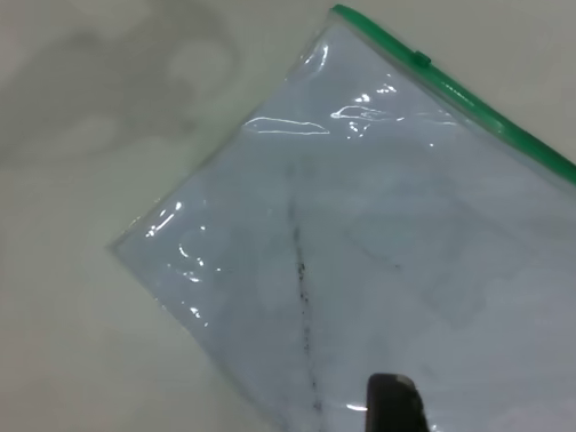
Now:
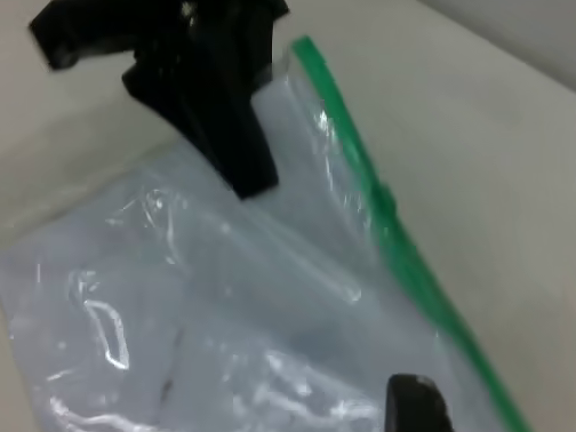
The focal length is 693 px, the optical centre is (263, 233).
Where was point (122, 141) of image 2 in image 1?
[151, 60]
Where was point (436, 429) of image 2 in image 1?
on the gripper
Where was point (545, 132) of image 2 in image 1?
out of view
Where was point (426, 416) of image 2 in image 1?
on the gripper
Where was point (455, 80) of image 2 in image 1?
out of view
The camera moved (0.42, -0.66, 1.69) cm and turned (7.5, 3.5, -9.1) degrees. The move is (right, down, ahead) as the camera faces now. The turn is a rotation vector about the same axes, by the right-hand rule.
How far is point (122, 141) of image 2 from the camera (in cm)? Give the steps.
Same point in image 1: (151, 60)
Lens distortion: small
With the camera's turn undone = (151, 60) rotated by (-7.5, -3.5, 9.1) degrees = (132, 134)
Parallax in x = 132 − 122 = 10 px
Pixels from centre = 132 − 263 = -131 px
Depth = (focal length × move right − pixels from centre × move ahead) ÷ parallax = (693 × 0.42 − (-131) × 1.69) ÷ 10 = (291.06 − (-221.39)) ÷ 10 = 512.45 ÷ 10 = 51.2 cm
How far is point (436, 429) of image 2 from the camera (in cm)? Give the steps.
Same point in image 1: it moves with the camera, so can't triangulate
Depth ≈ 10.3 cm
